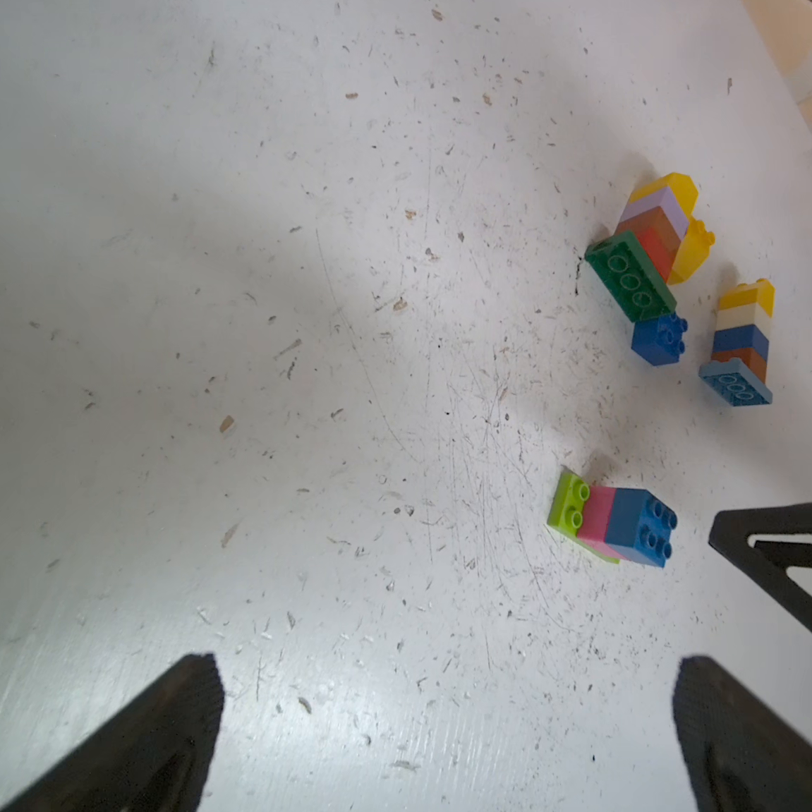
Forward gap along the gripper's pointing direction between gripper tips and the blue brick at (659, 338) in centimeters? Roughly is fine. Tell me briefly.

Close to 25 centimeters.

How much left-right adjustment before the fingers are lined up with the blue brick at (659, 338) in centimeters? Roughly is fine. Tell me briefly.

For the blue brick at (659, 338): 15 centimeters to the right.

